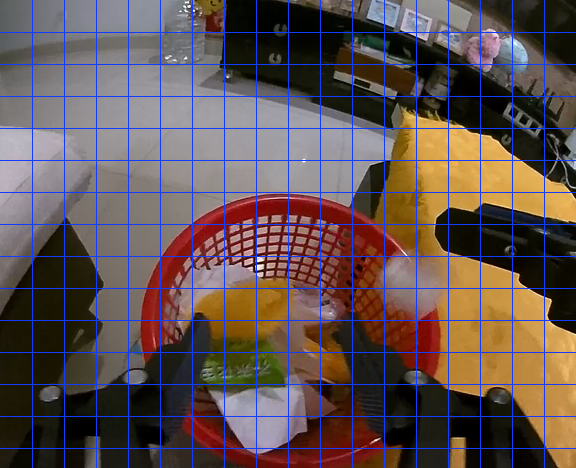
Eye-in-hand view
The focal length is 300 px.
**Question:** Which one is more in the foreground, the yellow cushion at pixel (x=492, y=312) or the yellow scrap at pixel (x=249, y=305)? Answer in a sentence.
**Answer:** Depth-wise, of the yellow cushion at pixel (x=492, y=312) and the yellow scrap at pixel (x=249, y=305), the nearer is the yellow scrap.

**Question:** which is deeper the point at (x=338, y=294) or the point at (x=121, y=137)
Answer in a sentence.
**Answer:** Between the point at (x=338, y=294) and the point at (x=121, y=137), the more distant from the lens is the point at (x=121, y=137).

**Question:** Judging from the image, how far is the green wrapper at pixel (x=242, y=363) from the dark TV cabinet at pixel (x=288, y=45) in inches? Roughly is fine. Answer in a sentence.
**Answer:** In the real scene, the green wrapper at pixel (x=242, y=363) and the dark TV cabinet at pixel (x=288, y=45) are separated by 47 in, point to point.

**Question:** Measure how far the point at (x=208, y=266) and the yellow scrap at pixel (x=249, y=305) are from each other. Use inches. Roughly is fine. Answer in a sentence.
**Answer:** The yellow scrap at pixel (x=249, y=305) lies at a distance from the point at (x=208, y=266) of about 3 in.

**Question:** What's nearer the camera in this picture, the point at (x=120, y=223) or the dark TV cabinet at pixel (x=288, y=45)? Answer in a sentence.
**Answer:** Of the two, the point at (x=120, y=223) and the dark TV cabinet at pixel (x=288, y=45), the one nearest the camera is the point at (x=120, y=223).

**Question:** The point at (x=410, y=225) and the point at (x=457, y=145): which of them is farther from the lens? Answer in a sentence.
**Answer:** As for the point at (x=410, y=225) and the point at (x=457, y=145), the farther away is the point at (x=457, y=145).

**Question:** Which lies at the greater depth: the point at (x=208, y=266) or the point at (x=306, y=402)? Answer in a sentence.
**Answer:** Of the pair the point at (x=208, y=266) and the point at (x=306, y=402), the one farther out is the point at (x=208, y=266).

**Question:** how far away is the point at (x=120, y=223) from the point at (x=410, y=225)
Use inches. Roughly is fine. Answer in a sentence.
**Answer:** Measured in 3D, the distance from the point at (x=410, y=225) to the point at (x=120, y=223) is 25 in.

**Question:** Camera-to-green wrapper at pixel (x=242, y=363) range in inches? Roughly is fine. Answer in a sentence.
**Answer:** In camera coordinates, the green wrapper at pixel (x=242, y=363) has a depth of 7 in.

